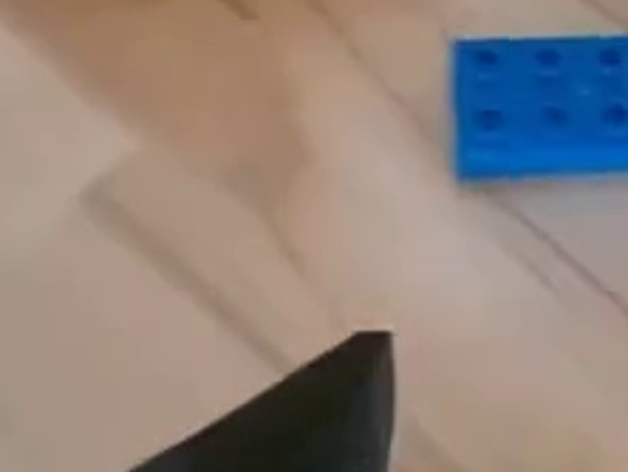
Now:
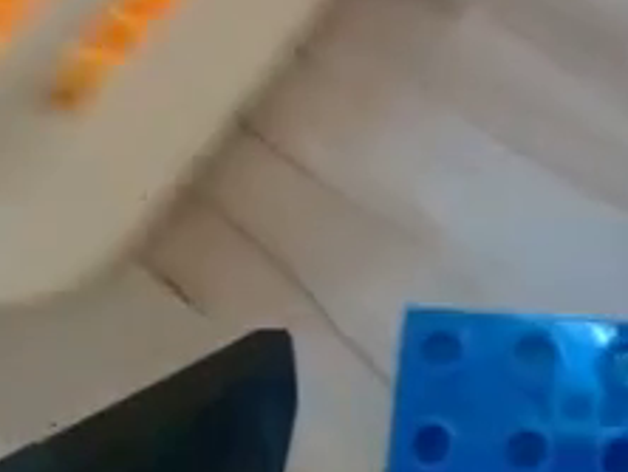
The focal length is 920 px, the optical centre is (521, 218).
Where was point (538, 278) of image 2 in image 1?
[500, 28]
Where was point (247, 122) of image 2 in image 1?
out of view
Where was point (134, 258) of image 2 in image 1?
out of view
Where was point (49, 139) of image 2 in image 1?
out of view
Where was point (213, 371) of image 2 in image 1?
on the gripper
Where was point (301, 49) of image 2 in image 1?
out of view
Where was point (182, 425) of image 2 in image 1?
on the gripper
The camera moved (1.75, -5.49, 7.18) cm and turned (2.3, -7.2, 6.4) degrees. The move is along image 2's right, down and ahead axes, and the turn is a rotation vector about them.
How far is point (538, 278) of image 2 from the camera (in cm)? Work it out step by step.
Match in image 1: (500, 28)
Lens distortion: small
With the camera's turn undone = (500, 28) rotated by (-2.3, 7.2, -6.4) degrees = (596, 63)
Disparity in y = 63 - 278 = -215 px
Pixels from centre = 63 - 218 = -155 px
Depth = (focal length * move down - pixels from centre * move ahead) / disparity = (920 * (-5.49) - (-155) * 7.18) / (-215) = (-5050.8 - (-1112.9)) / (-215) = -3937.9 / (-215) = 18.3 cm
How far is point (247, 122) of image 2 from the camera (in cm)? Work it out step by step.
Match in image 1: out of view, so can't triangulate
Depth by eye ≈ 19.7 cm
